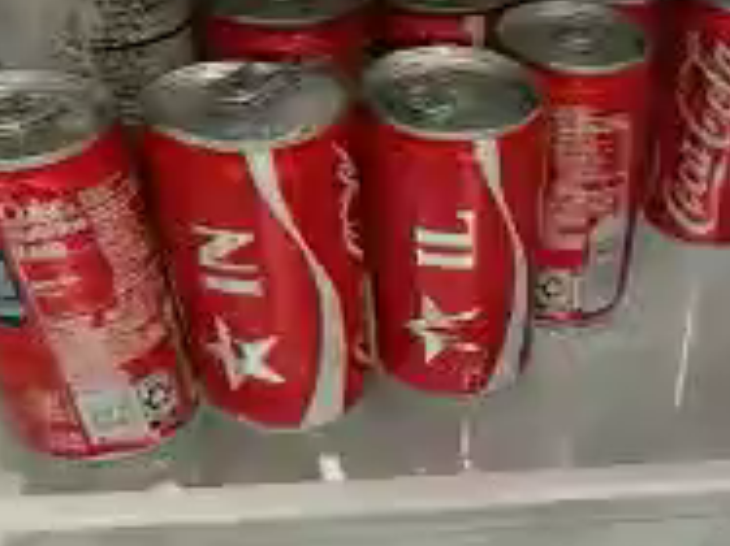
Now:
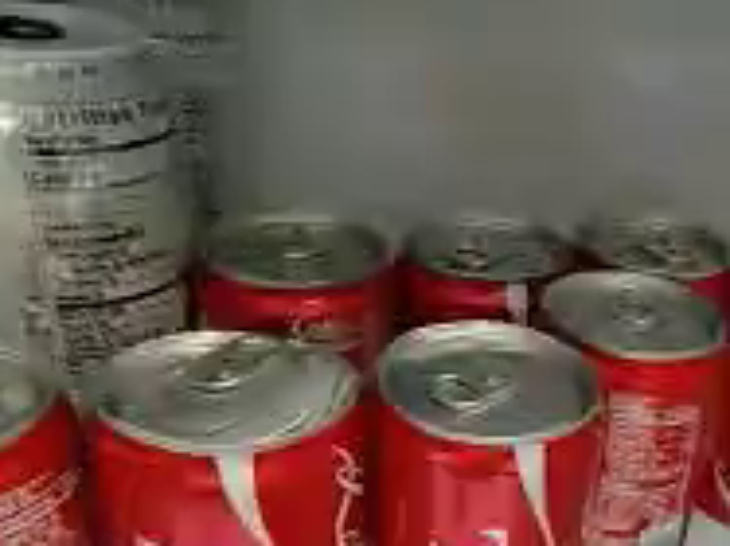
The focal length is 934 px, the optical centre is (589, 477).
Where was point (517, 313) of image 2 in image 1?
[475, 39]
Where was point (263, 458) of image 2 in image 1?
[281, 154]
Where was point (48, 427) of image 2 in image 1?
[114, 135]
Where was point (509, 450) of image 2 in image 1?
[470, 143]
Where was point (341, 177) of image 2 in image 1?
out of view
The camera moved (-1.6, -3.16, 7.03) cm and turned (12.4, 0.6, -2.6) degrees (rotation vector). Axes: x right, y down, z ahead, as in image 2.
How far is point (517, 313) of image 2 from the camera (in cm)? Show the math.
Match in image 1: (475, 39)
Lens distortion: small
Without the rotation = (475, 39) rotated by (-12.4, -0.6, 2.6) degrees = (488, 261)
Parallax in y = 261 - 313 = -52 px
Pixels from centre = 261 - 477 = -216 px
Depth = (focal length * move down - pixels from centre * move ahead) / parallax = (934 * (-3.16) - (-216) * 7.03) / (-52) = (-2951.44 - (-1518.48)) / (-52) = -1432.96 / (-52) = 27.6 cm
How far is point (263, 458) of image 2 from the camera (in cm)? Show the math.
Match in image 1: (281, 154)
Lens distortion: small
Without the rotation = (281, 154) rotated by (-12.4, -0.6, 2.6) degrees = (296, 354)
Parallax in y = 354 - 458 = -104 px
Pixels from centre = 354 - 477 = -123 px
Depth = (focal length * move down - pixels from centre * move ahead) / parallax = (934 * (-3.16) - (-123) * 7.03) / (-104) = (-2951.44 - (-864.69)) / (-104) = -2086.75 / (-104) = 20.1 cm
